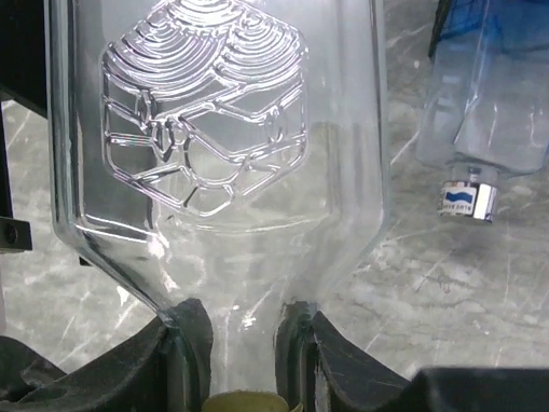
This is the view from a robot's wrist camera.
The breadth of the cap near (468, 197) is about 29 millimetres.
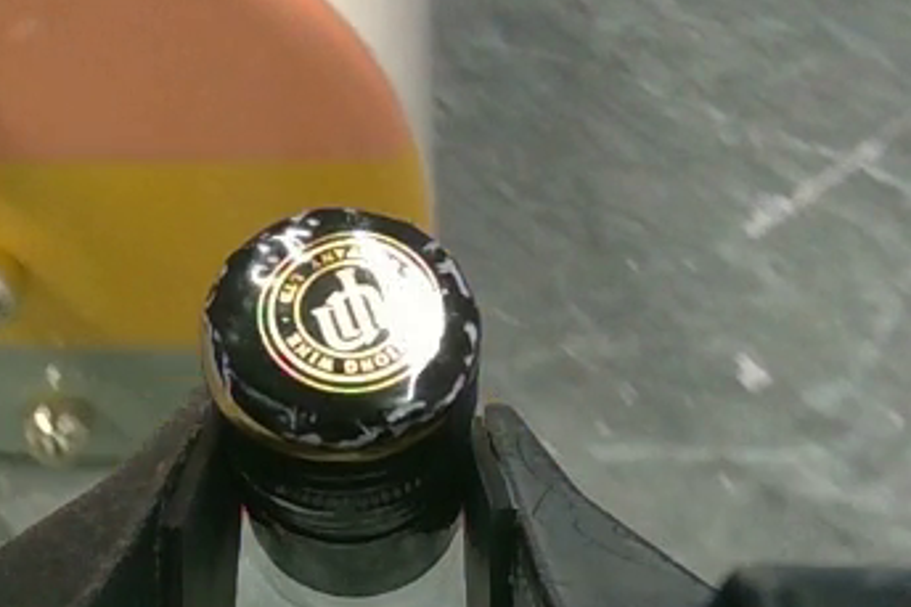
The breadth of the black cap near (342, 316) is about 27 millimetres.
